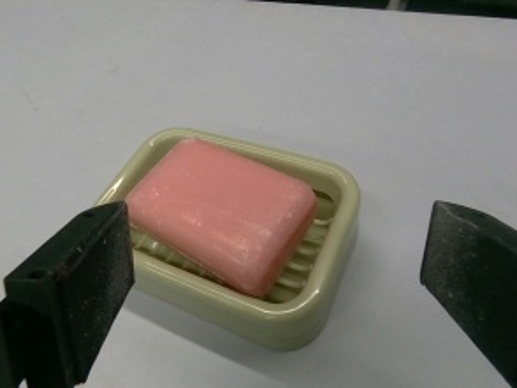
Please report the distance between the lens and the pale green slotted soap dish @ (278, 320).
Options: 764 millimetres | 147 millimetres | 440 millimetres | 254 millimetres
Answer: 147 millimetres
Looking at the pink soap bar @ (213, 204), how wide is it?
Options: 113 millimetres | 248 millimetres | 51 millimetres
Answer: 51 millimetres
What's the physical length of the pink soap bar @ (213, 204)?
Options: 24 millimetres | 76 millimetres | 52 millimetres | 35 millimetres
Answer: 76 millimetres
